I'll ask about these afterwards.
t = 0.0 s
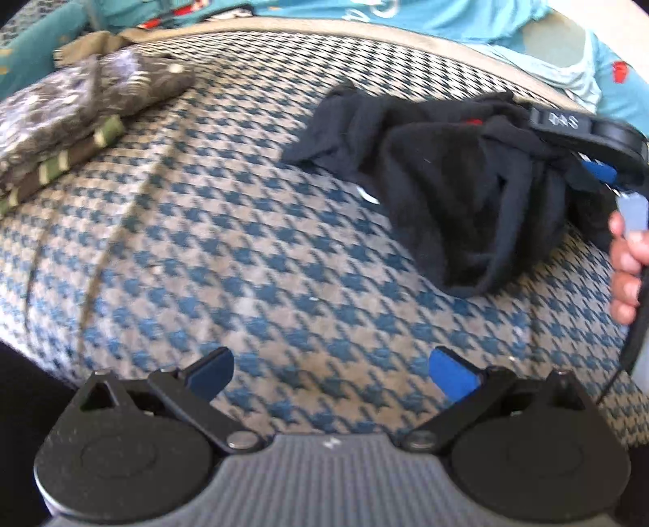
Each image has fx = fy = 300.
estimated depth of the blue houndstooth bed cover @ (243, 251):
0.194 m
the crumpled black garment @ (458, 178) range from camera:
0.194 m
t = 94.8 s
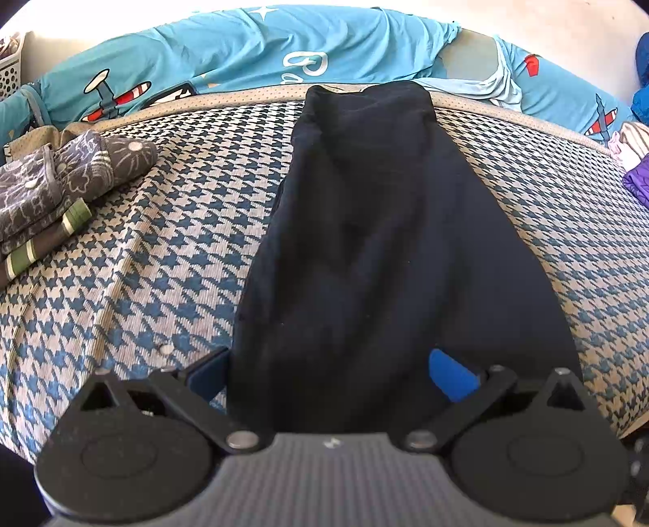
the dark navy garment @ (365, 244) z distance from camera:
0.201 m
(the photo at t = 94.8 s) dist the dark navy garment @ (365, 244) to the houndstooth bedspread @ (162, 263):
0.146 m
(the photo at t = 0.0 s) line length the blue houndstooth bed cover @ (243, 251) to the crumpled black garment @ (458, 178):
0.158 m
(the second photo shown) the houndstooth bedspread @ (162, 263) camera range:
0.195 m
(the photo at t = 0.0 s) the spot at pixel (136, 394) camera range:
0.075 m
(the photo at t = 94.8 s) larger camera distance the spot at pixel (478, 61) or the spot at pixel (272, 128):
the spot at pixel (478, 61)
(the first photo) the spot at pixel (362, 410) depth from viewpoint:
0.160 m
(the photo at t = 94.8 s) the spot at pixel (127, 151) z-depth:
0.243 m
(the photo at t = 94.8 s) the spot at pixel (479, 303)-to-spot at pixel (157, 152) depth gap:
0.095 m
